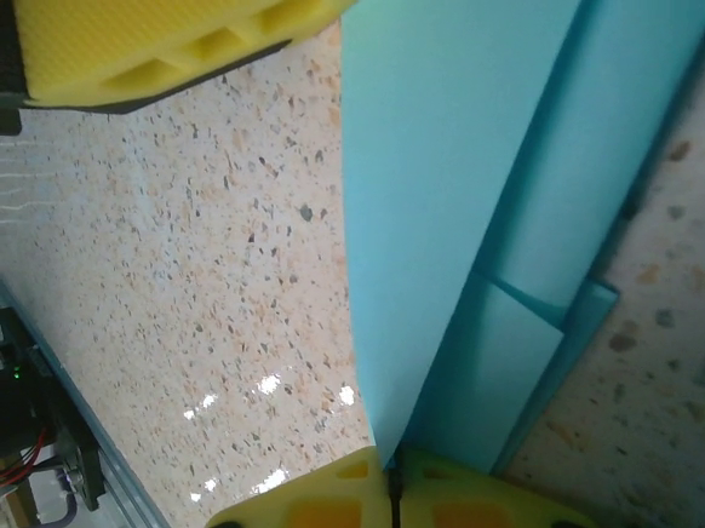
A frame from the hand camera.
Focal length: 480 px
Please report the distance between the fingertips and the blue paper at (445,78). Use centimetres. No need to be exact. 7cm
